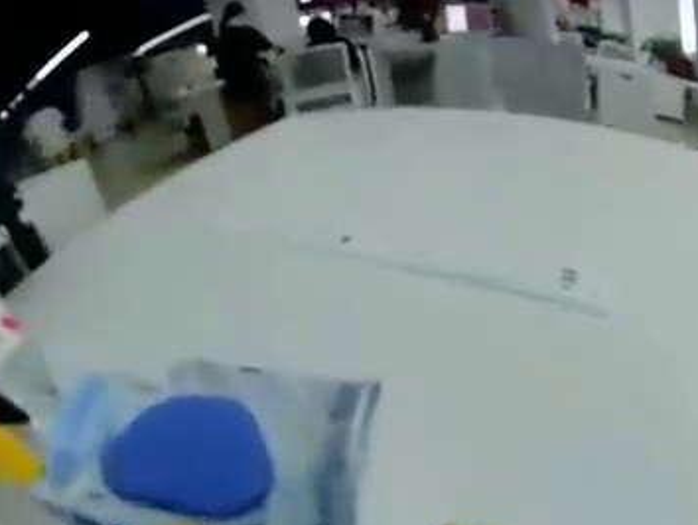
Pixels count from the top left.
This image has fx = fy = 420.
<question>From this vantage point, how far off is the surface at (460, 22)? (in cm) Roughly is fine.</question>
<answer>263</answer>
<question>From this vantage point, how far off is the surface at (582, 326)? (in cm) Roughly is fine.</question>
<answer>24</answer>
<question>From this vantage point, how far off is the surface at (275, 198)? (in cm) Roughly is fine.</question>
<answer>53</answer>
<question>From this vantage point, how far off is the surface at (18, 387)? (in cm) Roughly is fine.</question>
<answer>24</answer>
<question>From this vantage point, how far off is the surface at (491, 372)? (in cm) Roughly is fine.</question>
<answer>23</answer>
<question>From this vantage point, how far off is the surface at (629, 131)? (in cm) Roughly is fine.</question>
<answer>213</answer>
